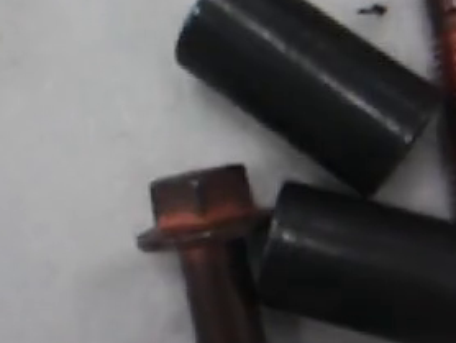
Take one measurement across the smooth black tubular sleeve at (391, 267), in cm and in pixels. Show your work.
Actual size ≈ 1.8 cm
Edge pixels: (374, 335), (407, 210)
Size in the image = √((407 - 374)² + (335 - 210)²) = 129 px
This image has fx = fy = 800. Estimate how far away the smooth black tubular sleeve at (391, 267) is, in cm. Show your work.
Distance = focal length · actual size / size in the image = 800 · 1.8 / 129 = 11.2 cm
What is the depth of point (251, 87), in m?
0.111
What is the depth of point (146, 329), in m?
0.129
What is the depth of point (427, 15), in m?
0.121
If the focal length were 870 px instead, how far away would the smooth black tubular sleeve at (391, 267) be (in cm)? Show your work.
Distance = focal length · actual size / size in the image = 870 · 1.8 / 129 = 12.1 cm
